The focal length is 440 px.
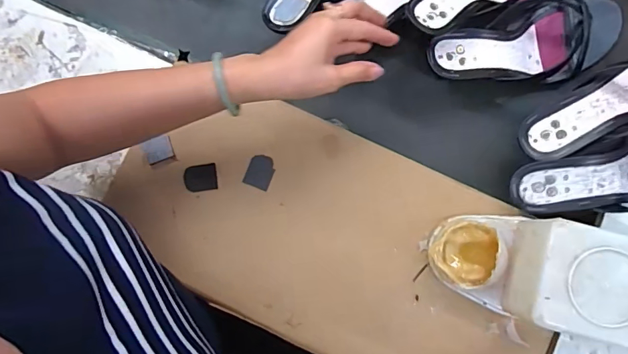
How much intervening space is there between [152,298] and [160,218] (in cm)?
20.1

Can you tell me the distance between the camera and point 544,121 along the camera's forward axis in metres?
0.48

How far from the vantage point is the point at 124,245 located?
329 mm

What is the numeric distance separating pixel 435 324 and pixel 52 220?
0.39 meters

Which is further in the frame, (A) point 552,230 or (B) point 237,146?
(B) point 237,146

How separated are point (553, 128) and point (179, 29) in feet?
1.50

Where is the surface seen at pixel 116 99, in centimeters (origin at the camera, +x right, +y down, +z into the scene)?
(-17.5, -6.8, 39.1)

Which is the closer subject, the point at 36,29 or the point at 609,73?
the point at 609,73

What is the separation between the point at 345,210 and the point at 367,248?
0.05 meters

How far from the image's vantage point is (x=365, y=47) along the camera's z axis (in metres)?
0.47

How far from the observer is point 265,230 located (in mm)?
510

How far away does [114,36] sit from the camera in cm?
53.3

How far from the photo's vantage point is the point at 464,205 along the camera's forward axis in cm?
48.9

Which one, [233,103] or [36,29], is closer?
[233,103]

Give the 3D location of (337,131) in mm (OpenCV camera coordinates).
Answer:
(27, -53, 509)

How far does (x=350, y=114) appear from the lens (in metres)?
0.57

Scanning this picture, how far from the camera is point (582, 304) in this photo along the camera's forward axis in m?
0.38

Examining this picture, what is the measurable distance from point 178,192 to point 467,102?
0.36 metres

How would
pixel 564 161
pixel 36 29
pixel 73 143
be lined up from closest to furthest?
pixel 73 143, pixel 564 161, pixel 36 29

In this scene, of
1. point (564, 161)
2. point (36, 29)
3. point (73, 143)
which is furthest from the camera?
point (36, 29)

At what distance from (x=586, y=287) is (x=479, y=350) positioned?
0.15 meters

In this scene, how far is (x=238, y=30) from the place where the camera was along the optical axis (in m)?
0.56

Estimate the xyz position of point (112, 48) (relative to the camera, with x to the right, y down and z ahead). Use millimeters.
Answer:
(-242, -154, 532)
